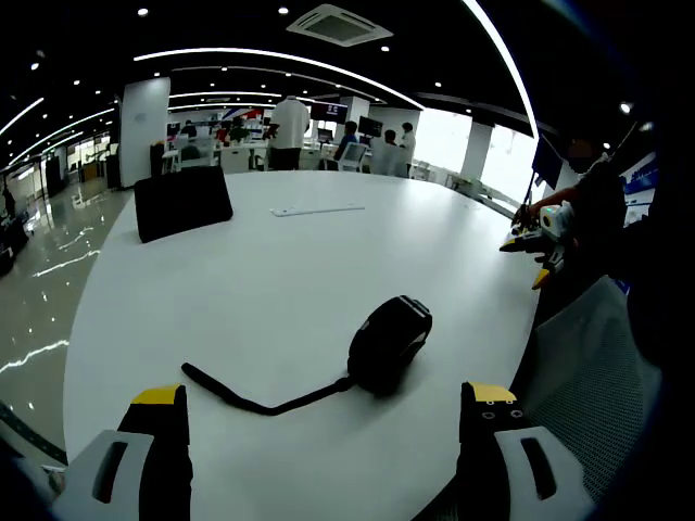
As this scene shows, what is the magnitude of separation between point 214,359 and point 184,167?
2.998m

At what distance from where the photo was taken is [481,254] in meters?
0.579

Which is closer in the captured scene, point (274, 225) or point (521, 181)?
point (274, 225)

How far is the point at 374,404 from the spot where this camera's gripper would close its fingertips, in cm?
11.4

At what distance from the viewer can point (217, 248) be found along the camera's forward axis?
0.388 metres

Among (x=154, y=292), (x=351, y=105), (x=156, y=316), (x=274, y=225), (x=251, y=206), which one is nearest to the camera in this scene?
(x=156, y=316)

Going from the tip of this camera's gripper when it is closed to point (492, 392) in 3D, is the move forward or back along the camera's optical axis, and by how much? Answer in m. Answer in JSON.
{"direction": "back", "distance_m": 0.036}

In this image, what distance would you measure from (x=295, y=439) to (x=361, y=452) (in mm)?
58

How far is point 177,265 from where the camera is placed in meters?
0.326

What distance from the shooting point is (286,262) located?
38.4 centimetres

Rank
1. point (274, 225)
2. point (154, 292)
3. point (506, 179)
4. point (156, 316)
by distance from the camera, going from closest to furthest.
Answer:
point (156, 316), point (154, 292), point (274, 225), point (506, 179)

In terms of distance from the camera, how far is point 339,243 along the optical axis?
47.2 centimetres

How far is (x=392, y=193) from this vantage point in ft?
3.262

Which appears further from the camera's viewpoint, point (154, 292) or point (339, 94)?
point (339, 94)

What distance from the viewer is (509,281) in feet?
1.545

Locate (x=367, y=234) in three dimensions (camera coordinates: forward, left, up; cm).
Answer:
(53.3, -7.3, 9.0)

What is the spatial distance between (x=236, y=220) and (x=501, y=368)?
58.9cm

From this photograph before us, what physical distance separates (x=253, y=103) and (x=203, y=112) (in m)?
1.411

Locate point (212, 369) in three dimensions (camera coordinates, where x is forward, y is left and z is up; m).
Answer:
(0.198, 0.127, -0.098)

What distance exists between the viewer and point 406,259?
0.461 m

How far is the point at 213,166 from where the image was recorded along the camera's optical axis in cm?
46.0

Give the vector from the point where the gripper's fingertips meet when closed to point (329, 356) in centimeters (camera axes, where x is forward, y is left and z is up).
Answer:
(12.7, 1.1, -3.2)

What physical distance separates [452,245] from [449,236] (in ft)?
0.239

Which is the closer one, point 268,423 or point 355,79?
point 268,423

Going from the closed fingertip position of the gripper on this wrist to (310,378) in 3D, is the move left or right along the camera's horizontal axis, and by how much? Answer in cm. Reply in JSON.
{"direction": "left", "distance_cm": 3.0}

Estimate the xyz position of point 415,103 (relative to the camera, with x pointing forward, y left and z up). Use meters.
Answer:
(4.302, -1.938, 4.164)

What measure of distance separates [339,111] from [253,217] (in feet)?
11.142
